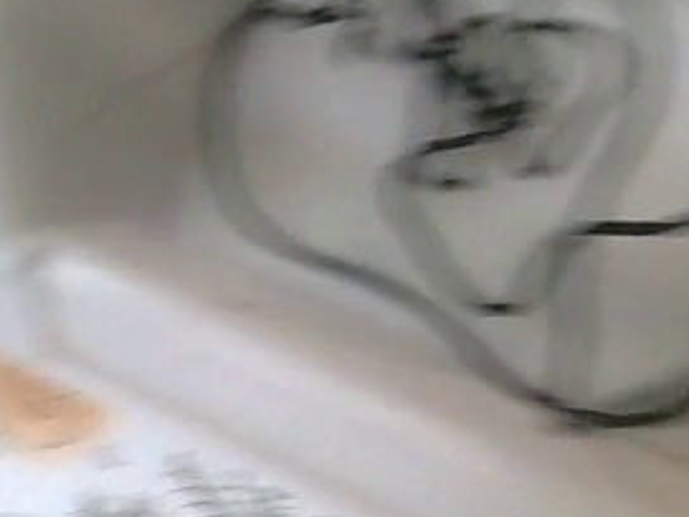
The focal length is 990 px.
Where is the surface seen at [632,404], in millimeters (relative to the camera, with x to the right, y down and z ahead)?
(46, 23, 159)

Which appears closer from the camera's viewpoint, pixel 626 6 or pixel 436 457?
pixel 436 457

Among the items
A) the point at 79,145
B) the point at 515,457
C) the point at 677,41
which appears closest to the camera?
the point at 515,457

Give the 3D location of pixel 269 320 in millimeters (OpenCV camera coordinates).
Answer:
(-10, 8, 131)

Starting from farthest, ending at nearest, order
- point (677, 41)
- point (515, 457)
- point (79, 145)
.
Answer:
point (677, 41)
point (79, 145)
point (515, 457)

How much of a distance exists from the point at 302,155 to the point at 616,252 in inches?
2.19

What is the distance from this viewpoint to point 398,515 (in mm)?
133

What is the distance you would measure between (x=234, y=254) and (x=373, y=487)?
5.9 centimetres

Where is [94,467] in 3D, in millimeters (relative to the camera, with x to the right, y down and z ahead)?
(-46, 38, 180)

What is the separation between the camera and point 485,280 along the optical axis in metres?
0.166

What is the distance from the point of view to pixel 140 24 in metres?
0.146

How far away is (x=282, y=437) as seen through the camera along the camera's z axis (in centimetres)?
13.4

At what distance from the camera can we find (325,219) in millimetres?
173

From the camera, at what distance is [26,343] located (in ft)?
0.480

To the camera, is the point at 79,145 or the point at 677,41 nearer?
the point at 79,145

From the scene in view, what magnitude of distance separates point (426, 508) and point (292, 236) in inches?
2.37

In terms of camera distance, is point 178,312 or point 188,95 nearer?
point 178,312

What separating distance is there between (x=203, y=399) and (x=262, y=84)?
2.56 inches

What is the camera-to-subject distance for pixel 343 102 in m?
0.174

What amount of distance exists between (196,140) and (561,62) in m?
0.065

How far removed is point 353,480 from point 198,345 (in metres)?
0.027

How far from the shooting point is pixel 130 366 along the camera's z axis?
0.140 metres

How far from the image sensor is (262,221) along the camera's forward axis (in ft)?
0.575
